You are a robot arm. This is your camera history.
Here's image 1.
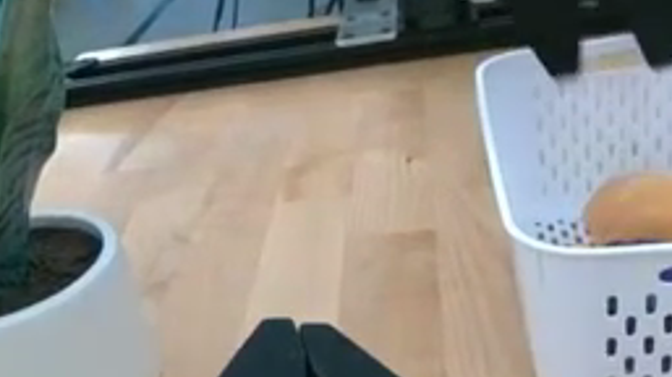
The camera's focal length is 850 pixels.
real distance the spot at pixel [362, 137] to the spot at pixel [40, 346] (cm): 31.4
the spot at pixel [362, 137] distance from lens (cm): 58.4
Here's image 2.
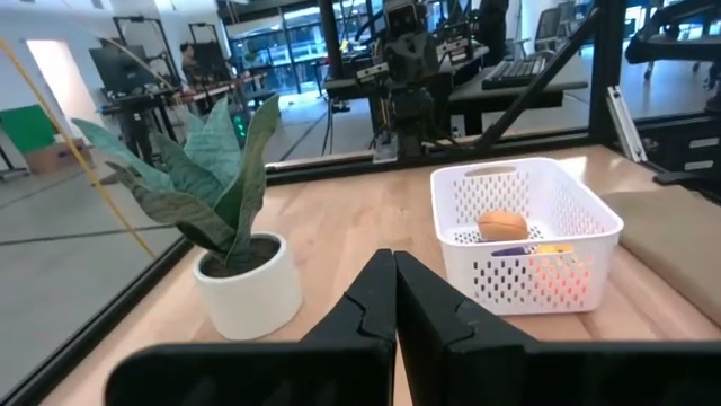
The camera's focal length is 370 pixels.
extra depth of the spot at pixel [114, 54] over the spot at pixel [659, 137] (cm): 308.5
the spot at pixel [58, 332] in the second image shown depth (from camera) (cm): 187.6
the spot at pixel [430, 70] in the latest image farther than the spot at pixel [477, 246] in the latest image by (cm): 24.7
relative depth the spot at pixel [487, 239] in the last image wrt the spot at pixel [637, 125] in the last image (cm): -24.5
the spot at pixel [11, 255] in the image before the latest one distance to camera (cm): 33.0
